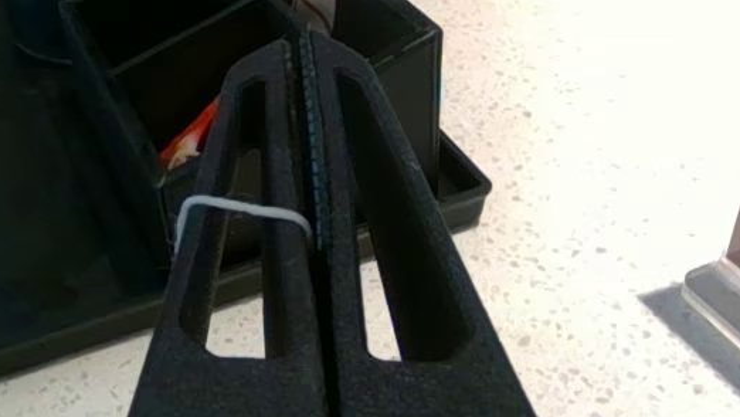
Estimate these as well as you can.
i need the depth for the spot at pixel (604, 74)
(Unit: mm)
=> I'd estimate 482 mm.
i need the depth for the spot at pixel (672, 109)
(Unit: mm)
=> I'd estimate 458 mm.
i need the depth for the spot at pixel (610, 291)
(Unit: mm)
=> I'd estimate 376 mm.
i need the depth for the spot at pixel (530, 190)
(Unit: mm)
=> I'd estimate 419 mm.
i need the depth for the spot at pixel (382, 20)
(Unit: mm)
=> I'd estimate 367 mm.
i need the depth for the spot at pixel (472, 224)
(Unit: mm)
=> I'd estimate 403 mm.
